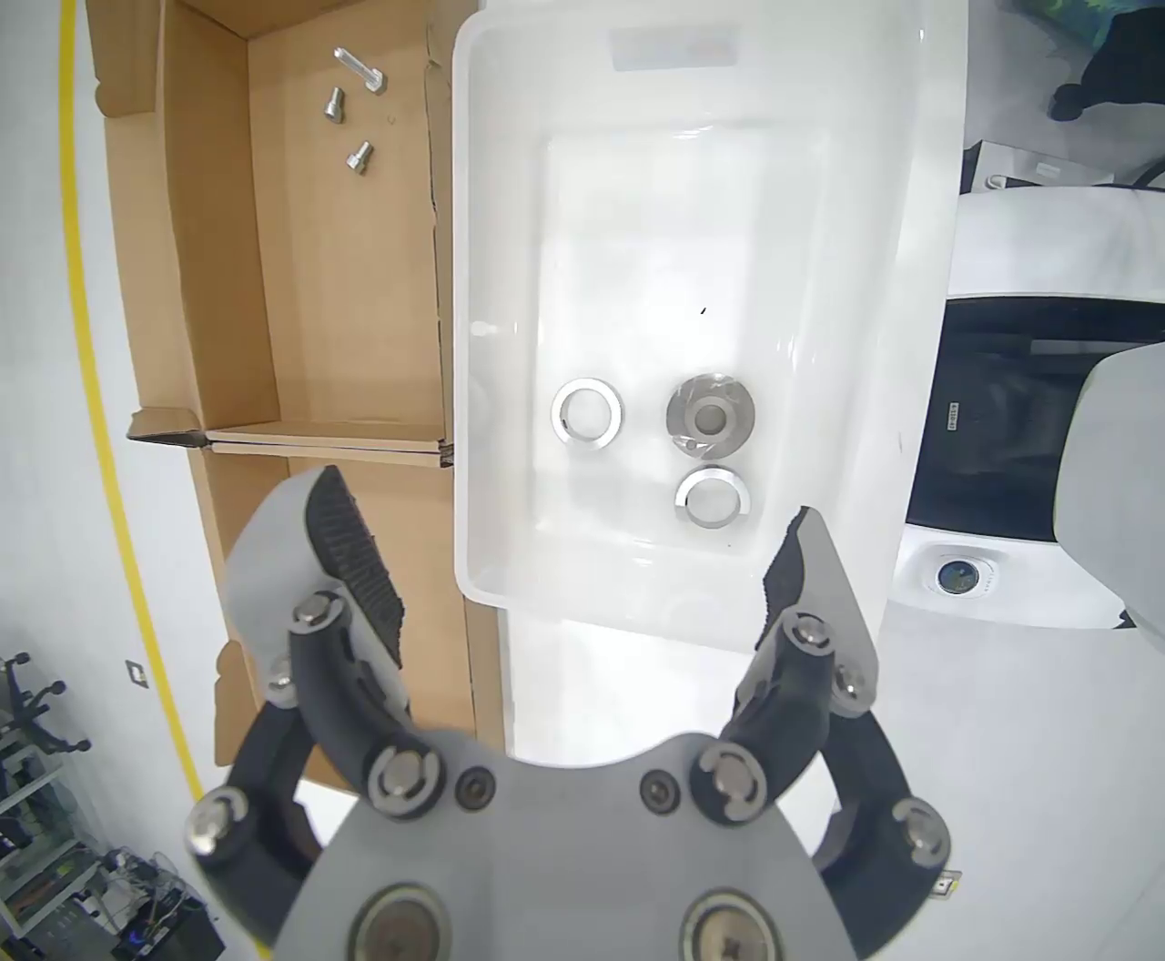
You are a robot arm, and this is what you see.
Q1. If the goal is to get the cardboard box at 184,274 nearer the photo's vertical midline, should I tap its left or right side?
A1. left

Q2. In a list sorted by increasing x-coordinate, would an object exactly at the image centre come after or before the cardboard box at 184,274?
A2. after

